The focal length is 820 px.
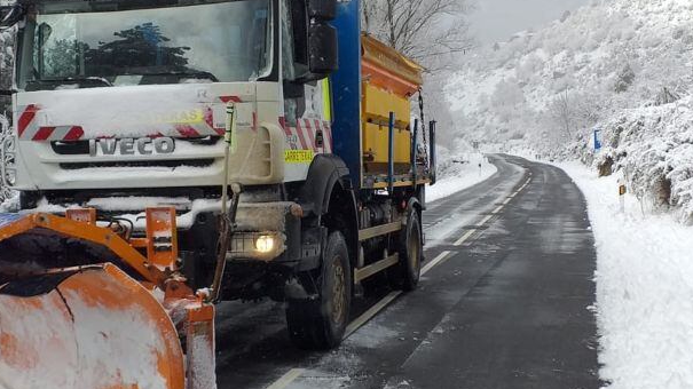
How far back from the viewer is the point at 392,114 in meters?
9.41

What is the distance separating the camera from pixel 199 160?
5.68m

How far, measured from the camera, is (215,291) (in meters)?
5.28

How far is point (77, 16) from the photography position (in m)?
6.07

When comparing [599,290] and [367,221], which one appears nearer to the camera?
[367,221]

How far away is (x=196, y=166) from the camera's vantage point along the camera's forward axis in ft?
18.7

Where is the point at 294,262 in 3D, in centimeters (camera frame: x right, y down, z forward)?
(-38, 50, 599)

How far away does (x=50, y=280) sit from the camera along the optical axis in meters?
4.21

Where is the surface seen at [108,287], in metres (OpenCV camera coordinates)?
(-1.29, 0.50, 4.42)

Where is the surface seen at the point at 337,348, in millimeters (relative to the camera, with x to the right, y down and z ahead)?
(-83, 1347, 7219)

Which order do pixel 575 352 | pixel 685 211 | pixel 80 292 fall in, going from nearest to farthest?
pixel 80 292 < pixel 575 352 < pixel 685 211

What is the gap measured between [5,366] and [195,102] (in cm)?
209

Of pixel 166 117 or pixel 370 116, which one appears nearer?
pixel 166 117

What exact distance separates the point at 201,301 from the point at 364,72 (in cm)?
403

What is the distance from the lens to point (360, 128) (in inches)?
308

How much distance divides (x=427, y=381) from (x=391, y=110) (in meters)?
3.88

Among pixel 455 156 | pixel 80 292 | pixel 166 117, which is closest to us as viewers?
pixel 80 292

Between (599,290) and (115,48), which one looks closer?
(115,48)

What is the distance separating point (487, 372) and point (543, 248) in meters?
9.42

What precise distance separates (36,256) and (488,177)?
4474 centimetres

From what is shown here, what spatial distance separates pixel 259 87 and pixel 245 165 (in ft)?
1.83

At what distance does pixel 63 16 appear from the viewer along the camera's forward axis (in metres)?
6.09

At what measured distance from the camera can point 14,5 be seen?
6169 millimetres
